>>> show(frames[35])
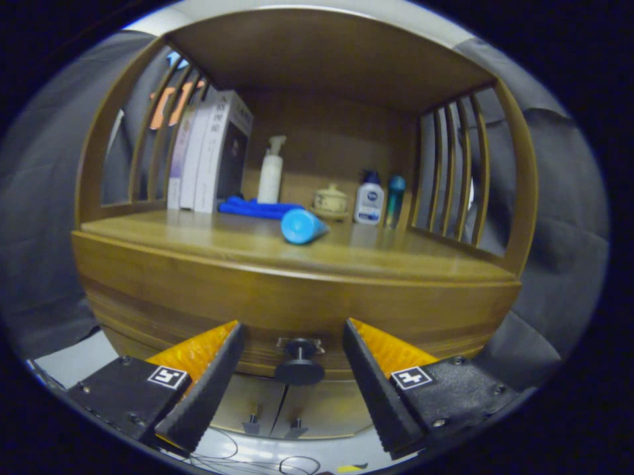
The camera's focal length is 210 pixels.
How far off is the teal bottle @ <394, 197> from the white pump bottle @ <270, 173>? Roughly 291mm
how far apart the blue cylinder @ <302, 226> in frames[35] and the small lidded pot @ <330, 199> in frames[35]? Roughly 236mm
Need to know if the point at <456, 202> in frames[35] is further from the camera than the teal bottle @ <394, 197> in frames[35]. No
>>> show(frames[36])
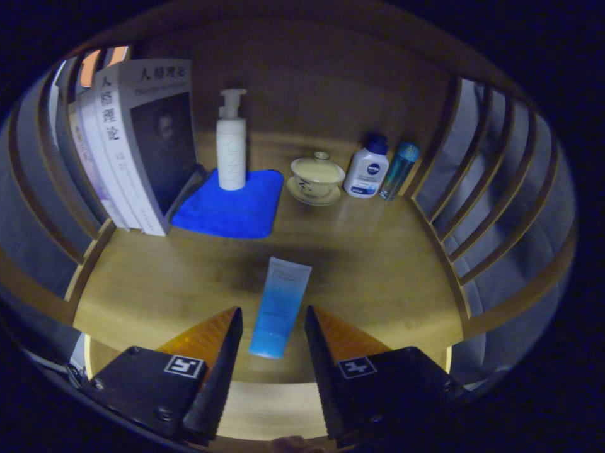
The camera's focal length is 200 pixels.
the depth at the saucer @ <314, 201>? Roughly 282mm
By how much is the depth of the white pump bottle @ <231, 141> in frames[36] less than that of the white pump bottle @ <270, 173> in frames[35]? 199mm
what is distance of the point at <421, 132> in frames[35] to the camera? Roughly 428mm
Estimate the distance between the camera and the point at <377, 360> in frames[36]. Roughly 64mm
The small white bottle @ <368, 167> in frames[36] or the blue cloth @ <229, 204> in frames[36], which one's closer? The blue cloth
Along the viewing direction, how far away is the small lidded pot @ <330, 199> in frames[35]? Roughly 415mm
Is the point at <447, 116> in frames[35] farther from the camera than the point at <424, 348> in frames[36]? Yes
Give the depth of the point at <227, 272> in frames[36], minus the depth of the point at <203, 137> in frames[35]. -100mm
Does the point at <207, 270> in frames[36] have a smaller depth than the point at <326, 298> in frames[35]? No
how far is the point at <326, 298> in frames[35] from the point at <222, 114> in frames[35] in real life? Roughly 369mm
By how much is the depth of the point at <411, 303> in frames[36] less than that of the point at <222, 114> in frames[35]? 81mm
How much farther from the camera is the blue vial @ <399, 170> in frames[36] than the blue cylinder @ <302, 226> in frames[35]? 110mm
